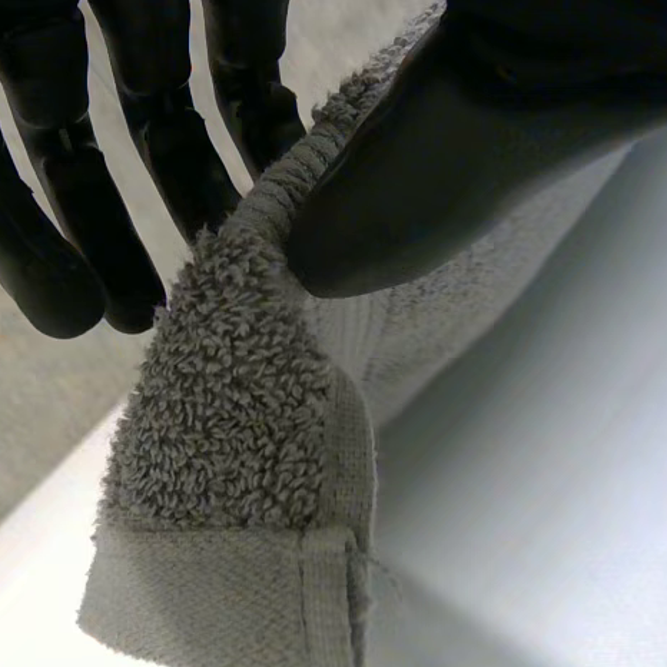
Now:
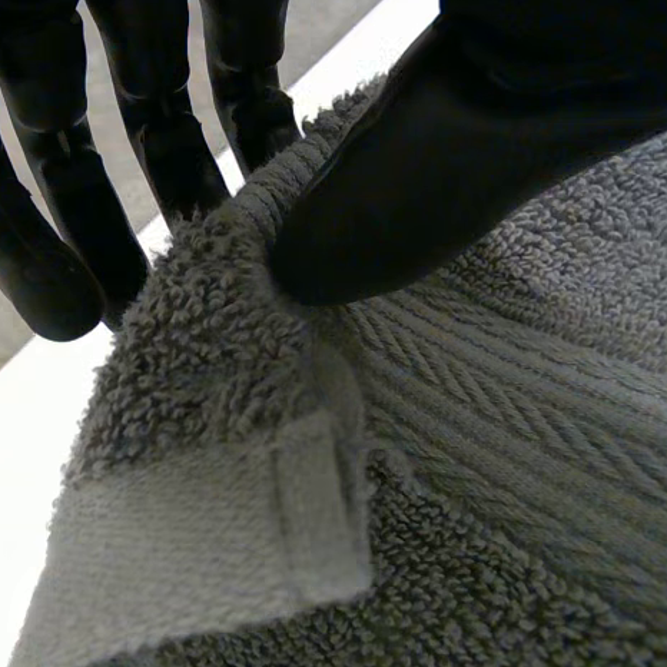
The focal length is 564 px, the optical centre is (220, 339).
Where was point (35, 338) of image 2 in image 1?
[100, 425]
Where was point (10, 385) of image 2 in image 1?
[87, 463]
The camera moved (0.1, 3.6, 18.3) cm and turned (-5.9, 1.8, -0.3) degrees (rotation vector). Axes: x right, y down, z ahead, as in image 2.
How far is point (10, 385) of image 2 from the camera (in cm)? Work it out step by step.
Same point in image 1: (87, 463)
Lens distortion: small
Without the rotation = (87, 463) rotated by (5.9, -1.8, 0.3) degrees = (70, 403)
Shift in x = 70 - 10 = 60 px
Pixels from centre = 70 - 220 = -150 px
Depth = (focal length × move right - pixels from centre × move ahead) / shift = (564 × 0.1 - (-150) × 18.3) / 60 = (56.4 - (-2745)) / 60 = 2801.4 / 60 = 46.7 cm
